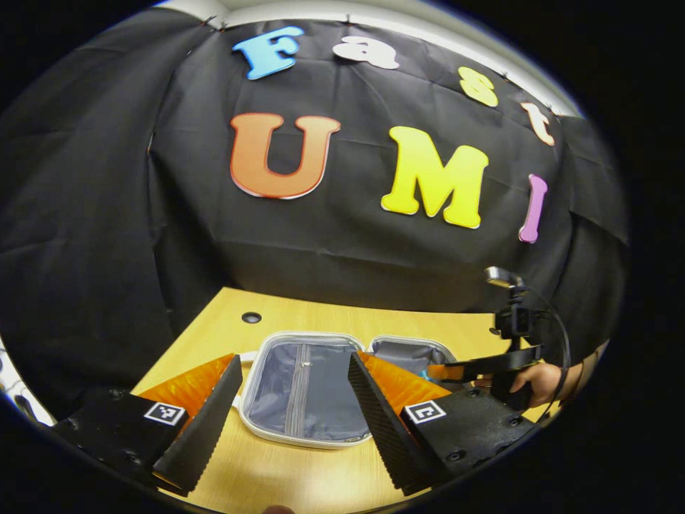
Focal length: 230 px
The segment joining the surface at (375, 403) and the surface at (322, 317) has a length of 20.7 in.
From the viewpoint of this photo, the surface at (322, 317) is 23.5 in away.
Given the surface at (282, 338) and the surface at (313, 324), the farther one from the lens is the surface at (313, 324).
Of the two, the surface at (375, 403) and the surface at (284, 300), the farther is the surface at (284, 300).
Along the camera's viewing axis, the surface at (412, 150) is 21.5 in out.
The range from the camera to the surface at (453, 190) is 23.2 in.
